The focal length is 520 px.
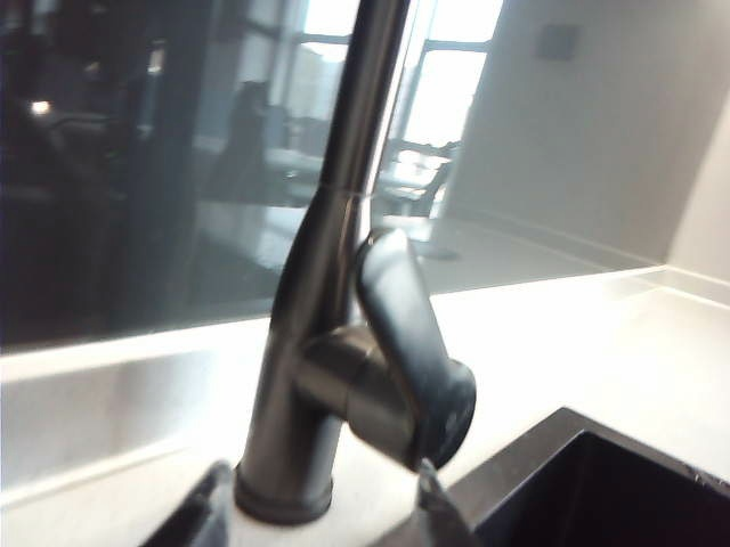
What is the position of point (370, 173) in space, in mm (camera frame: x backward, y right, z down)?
(-205, -2, -40)

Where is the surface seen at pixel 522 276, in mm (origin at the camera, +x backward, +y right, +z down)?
(-616, 176, 2)

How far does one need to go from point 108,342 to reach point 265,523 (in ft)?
0.340

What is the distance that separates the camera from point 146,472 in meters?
0.235

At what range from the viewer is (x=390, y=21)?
0.626 feet

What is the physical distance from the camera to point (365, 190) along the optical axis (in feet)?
0.676

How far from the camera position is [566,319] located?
28.36 inches

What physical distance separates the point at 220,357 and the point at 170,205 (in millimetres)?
78

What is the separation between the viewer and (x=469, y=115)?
16.76 inches

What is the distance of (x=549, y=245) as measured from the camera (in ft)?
2.112

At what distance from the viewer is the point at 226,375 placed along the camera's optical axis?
26.5cm

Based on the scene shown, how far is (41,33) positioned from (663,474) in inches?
16.20

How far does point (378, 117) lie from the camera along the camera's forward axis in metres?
0.199

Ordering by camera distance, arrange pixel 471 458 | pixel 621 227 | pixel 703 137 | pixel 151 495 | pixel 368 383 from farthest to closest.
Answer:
pixel 703 137
pixel 621 227
pixel 471 458
pixel 151 495
pixel 368 383

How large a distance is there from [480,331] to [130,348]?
0.363 meters

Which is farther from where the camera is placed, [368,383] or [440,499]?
[368,383]

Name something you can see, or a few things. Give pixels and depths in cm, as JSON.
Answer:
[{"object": "lever", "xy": [406, 343], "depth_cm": 15.0}]

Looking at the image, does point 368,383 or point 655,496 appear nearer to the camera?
point 368,383
